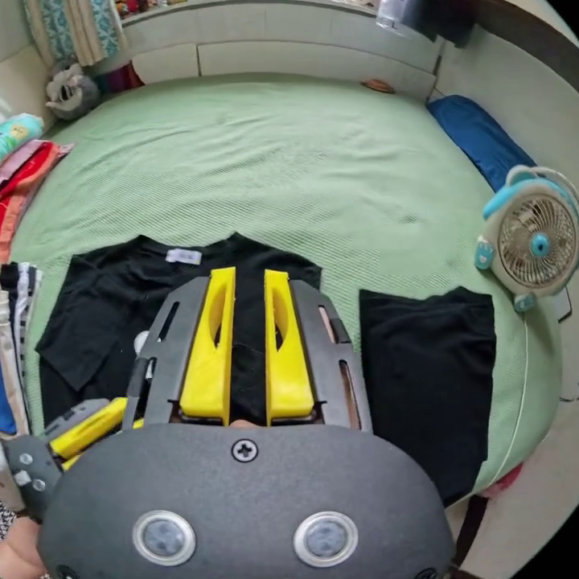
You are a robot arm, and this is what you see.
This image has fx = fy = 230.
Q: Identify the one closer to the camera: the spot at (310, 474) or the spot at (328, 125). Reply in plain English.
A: Looking at the spot at (310, 474) and the spot at (328, 125), the camera sits closer to the spot at (310, 474).
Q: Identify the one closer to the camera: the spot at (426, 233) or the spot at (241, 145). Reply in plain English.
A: Looking at the spot at (426, 233) and the spot at (241, 145), the camera sits closer to the spot at (426, 233).
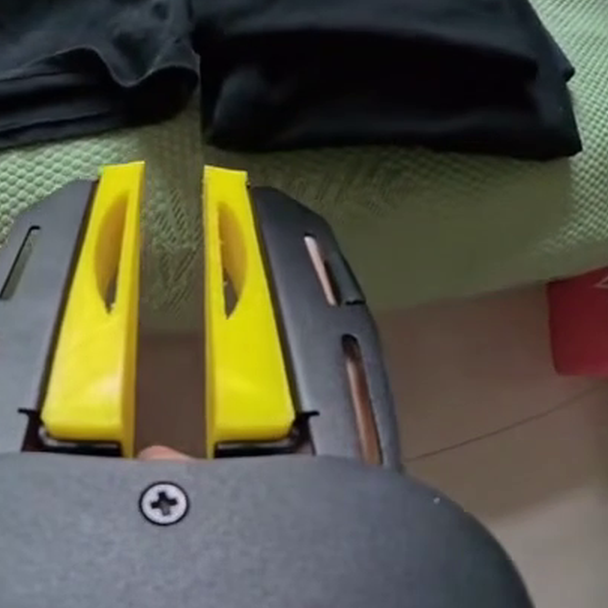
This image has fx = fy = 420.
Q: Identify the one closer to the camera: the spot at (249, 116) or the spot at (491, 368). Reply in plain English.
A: Looking at the spot at (249, 116) and the spot at (491, 368), the camera sits closer to the spot at (249, 116).
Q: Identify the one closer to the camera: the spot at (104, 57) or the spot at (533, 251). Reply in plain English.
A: Looking at the spot at (104, 57) and the spot at (533, 251), the camera sits closer to the spot at (104, 57).
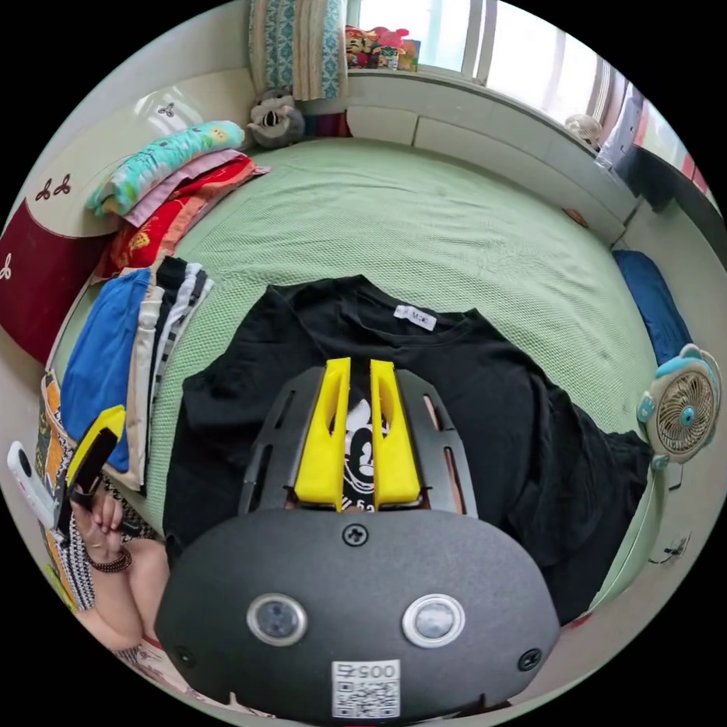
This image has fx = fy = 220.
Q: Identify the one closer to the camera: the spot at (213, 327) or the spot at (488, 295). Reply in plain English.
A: Looking at the spot at (213, 327) and the spot at (488, 295), the camera sits closer to the spot at (213, 327).
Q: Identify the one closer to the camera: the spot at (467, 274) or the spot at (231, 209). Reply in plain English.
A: Looking at the spot at (467, 274) and the spot at (231, 209), the camera sits closer to the spot at (467, 274).
